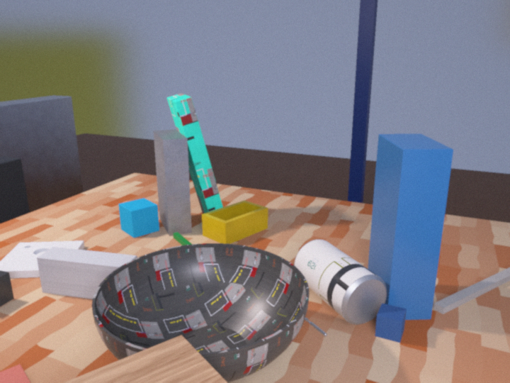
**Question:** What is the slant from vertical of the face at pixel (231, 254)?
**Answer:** 10°

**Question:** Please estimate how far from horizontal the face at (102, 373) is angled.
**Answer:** 0°

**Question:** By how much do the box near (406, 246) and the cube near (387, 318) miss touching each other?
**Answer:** 1.0 cm

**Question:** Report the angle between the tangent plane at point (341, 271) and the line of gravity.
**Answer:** 60°

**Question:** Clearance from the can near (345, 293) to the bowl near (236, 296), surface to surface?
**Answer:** 5.5 cm

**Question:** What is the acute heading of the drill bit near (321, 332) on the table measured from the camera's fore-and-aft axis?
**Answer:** 31°

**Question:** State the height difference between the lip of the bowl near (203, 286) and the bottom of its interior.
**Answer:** 7.9 cm

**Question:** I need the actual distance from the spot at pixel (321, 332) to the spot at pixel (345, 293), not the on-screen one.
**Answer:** 5.3 cm

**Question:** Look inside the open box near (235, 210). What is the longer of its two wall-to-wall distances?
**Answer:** 9.0 cm

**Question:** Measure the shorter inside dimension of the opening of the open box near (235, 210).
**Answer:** 4.6 cm

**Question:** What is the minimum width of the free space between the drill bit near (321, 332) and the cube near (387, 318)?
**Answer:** 5.6 cm

